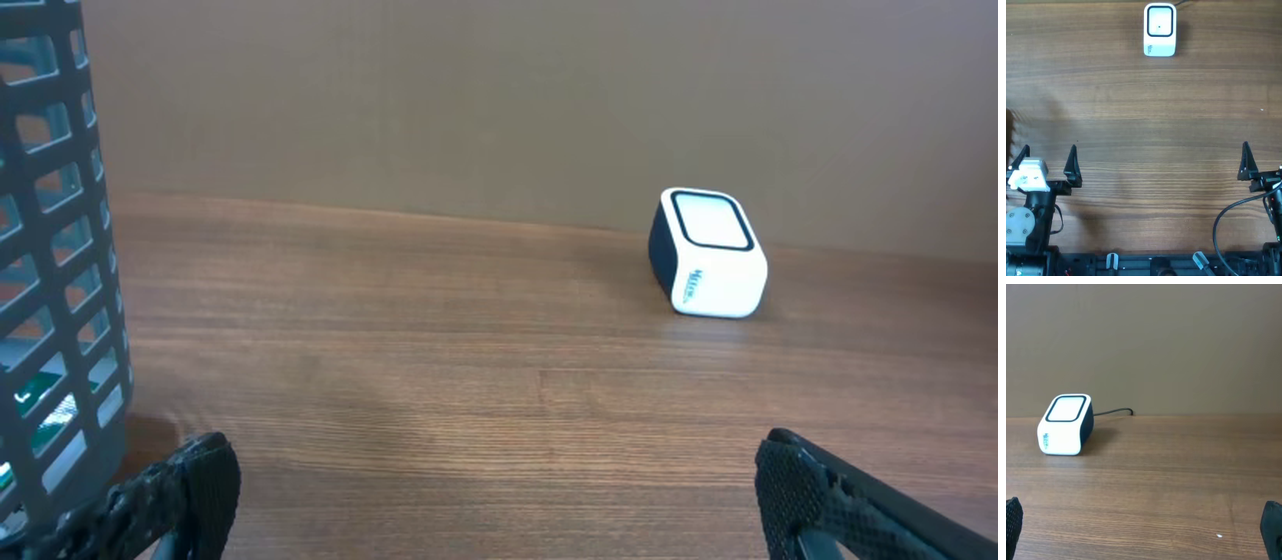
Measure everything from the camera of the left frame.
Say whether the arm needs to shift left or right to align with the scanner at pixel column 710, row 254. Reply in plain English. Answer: To bring the tool in line with the scanner at pixel column 710, row 254, nudge it right.
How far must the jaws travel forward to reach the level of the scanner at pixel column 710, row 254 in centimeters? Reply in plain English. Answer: The forward distance from the fingertips along the gripper's axis to the scanner at pixel column 710, row 254 is 36.1 centimeters.
